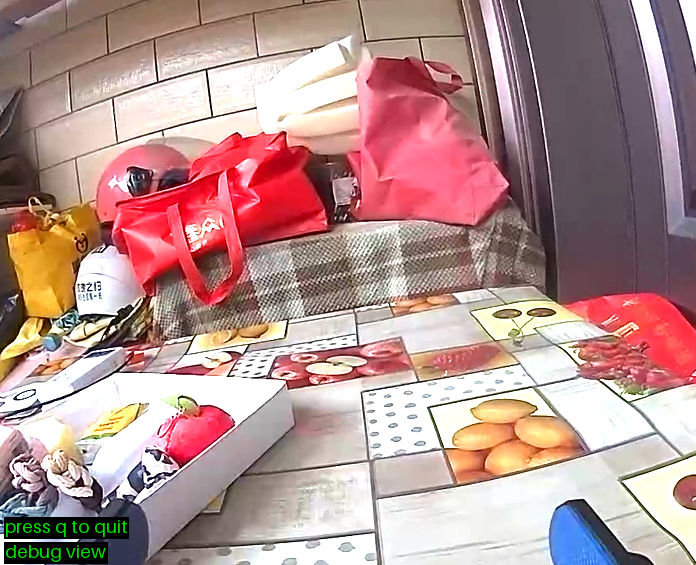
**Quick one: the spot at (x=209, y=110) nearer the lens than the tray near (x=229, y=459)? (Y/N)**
N

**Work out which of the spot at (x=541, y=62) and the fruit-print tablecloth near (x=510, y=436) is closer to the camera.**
the fruit-print tablecloth near (x=510, y=436)

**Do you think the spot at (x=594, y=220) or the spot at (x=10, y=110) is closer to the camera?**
the spot at (x=594, y=220)

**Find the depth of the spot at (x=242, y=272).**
88.8cm

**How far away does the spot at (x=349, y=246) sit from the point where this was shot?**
86.9cm

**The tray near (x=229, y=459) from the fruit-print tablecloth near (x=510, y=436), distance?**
21.1cm

